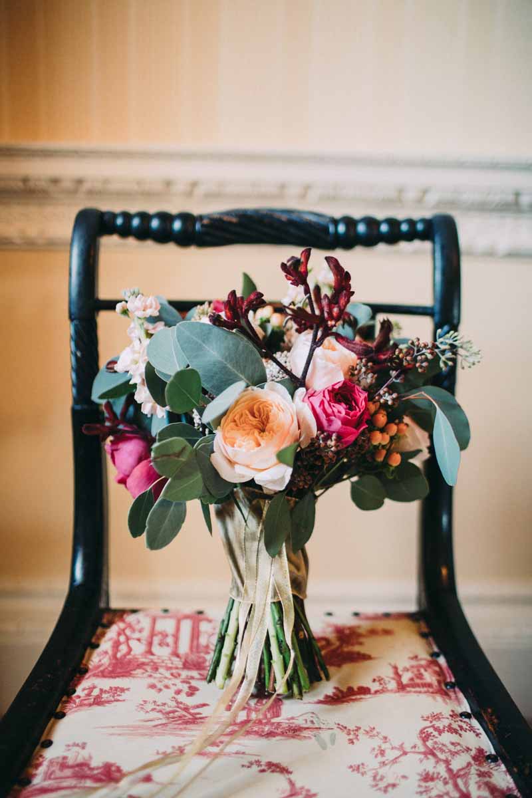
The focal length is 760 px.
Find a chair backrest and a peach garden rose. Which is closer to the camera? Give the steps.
Chair backrest: at (219, 237), depth ≈ 86.5 cm
Peach garden rose: at (262, 435), depth ≈ 61.1 cm
Depths: 61.1 < 86.5
Answer: peach garden rose
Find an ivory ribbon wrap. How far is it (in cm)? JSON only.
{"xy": [247, 537], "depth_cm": 70.6}
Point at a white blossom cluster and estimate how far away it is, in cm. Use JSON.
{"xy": [139, 346], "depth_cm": 68.4}
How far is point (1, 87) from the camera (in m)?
1.112
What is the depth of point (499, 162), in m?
1.131
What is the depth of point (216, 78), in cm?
111.2
